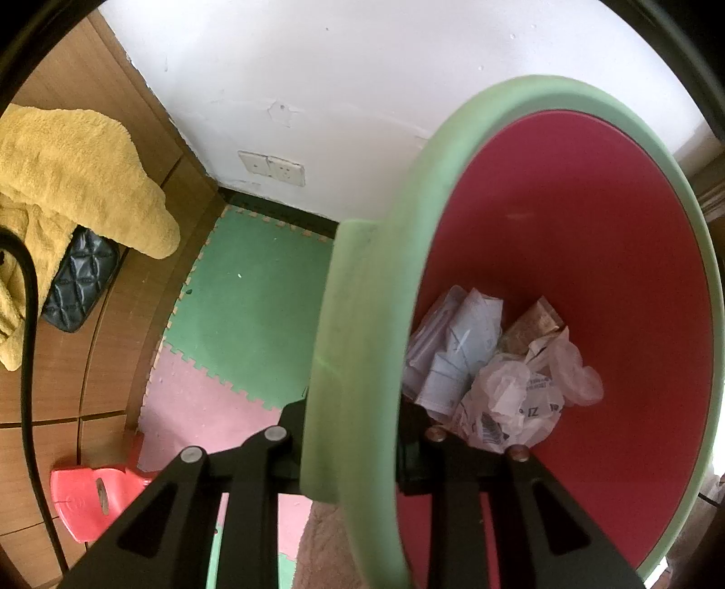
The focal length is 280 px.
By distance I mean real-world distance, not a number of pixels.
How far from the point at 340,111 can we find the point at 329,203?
278mm

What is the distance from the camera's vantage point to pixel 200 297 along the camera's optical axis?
79.3 cm

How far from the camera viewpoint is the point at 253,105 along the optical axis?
36.2 cm

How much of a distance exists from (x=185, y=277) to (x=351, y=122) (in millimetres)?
699

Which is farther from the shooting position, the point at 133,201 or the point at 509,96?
the point at 133,201

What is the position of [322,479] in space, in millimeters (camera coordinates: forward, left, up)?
(71, 9, -50)

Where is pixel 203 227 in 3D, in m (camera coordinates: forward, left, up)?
(0.758, 0.458, 0.239)

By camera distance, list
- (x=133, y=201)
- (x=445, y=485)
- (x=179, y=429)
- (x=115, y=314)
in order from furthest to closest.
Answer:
(x=179, y=429) > (x=115, y=314) > (x=133, y=201) > (x=445, y=485)

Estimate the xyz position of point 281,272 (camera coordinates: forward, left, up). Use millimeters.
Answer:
(796, 210, 96)

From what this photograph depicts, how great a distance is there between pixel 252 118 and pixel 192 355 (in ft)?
2.271

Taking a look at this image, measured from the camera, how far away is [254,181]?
24.45 inches

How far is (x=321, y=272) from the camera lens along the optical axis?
79.0 cm

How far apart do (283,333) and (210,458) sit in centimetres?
71.7

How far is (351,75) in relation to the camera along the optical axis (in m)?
0.269

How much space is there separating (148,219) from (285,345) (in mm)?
508

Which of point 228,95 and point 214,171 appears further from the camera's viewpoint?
point 214,171

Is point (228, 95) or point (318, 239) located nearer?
point (228, 95)

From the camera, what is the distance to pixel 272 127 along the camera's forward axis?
40.8 centimetres

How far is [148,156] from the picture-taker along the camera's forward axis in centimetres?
42.0

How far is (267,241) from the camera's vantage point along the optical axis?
812 millimetres

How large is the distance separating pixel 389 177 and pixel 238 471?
0.475 metres

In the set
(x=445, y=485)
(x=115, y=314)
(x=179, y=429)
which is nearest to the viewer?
(x=445, y=485)

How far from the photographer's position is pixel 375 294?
2.27 inches
